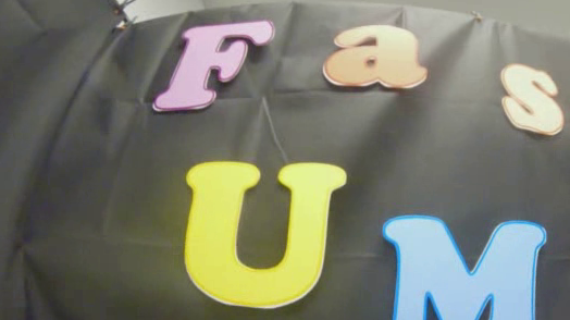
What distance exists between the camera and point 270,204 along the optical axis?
734mm

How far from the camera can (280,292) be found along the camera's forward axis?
2.066ft

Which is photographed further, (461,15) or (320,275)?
(461,15)

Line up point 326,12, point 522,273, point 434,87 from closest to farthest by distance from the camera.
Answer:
point 522,273 < point 434,87 < point 326,12

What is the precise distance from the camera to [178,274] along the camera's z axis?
69.0 cm

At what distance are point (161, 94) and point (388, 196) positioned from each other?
2.292 ft

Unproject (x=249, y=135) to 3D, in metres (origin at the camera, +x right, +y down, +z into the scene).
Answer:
(-0.085, -0.067, 0.820)

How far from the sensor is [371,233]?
2.159ft

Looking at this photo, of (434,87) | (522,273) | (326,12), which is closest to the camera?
(522,273)

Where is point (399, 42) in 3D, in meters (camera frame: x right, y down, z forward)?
(0.280, -0.375, 0.872)

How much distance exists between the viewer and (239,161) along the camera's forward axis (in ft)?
2.592

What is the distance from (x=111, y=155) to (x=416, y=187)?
0.777m

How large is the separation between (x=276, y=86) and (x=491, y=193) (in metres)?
0.588

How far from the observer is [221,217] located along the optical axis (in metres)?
0.731

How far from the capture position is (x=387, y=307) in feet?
1.917

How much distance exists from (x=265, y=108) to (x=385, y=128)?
29.2cm

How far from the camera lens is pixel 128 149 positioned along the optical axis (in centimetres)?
86.9

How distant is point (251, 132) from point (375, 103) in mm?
296

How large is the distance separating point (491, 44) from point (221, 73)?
751 mm

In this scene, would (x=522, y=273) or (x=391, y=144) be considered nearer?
(x=522, y=273)

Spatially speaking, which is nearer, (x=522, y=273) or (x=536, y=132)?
(x=522, y=273)

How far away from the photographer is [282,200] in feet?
2.404

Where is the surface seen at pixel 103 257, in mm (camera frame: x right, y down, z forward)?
(-457, 222, 738)
